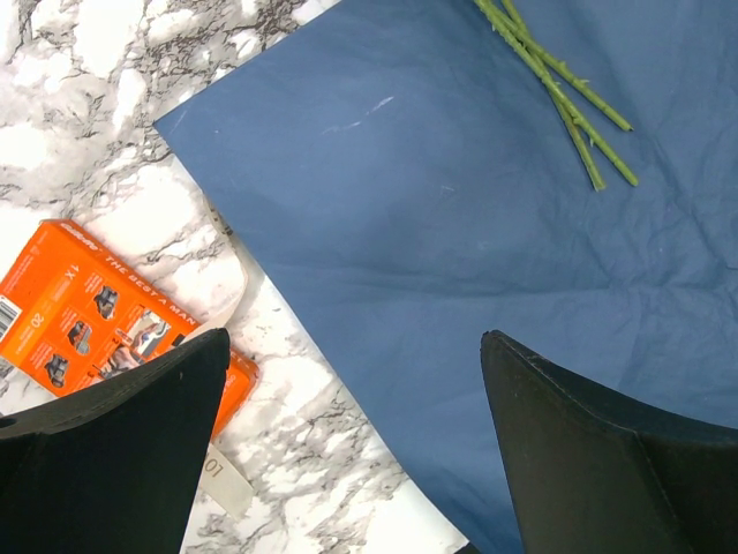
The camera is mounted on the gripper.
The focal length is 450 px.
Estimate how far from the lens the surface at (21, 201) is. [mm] Around 320 mm.
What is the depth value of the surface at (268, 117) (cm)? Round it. About 30 cm from the camera.
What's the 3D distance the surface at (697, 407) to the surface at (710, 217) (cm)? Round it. 14 cm or so.
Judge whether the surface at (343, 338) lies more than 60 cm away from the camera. no
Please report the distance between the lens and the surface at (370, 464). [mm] It's roughly 348 mm from the lens.
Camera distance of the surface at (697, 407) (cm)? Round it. Its depth is about 33 cm.
